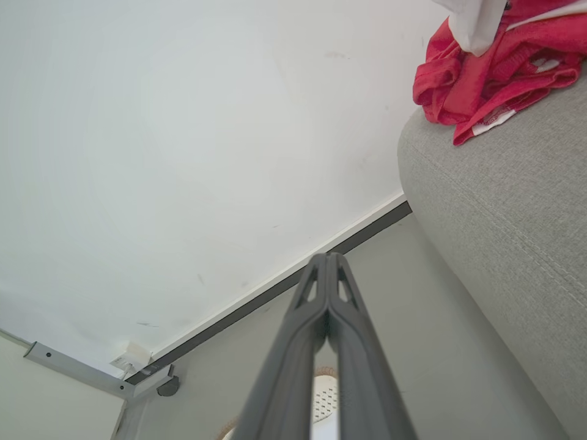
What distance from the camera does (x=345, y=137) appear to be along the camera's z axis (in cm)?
68.0

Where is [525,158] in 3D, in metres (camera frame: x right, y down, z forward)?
(0.186, -0.051, 0.220)

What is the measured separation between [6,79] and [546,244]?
88.6 centimetres

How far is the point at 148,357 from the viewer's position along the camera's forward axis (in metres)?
1.02

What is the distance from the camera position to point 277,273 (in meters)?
0.88

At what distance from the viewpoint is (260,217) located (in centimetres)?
78.2

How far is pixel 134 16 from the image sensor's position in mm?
570

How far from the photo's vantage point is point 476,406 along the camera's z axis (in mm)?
388

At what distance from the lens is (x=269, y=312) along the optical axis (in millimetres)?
892

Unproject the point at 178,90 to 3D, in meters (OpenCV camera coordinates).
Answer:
(-0.226, -0.255, 0.631)

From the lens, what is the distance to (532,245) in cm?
18.9

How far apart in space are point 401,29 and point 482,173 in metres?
0.46

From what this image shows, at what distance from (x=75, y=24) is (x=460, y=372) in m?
0.90

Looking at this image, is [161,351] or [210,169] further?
[161,351]

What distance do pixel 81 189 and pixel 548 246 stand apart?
86.5 cm

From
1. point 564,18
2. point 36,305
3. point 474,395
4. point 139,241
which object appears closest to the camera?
point 564,18

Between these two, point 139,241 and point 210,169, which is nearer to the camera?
point 210,169

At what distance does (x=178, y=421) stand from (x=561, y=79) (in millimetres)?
1058

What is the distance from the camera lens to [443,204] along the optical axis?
1.007ft

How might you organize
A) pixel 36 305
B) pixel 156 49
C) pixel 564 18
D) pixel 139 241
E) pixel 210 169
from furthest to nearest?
pixel 36 305, pixel 139 241, pixel 210 169, pixel 156 49, pixel 564 18

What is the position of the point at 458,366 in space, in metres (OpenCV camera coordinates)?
(0.272, 0.244, 0.443)

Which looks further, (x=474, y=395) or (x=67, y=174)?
(x=67, y=174)

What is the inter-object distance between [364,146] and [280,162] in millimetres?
197
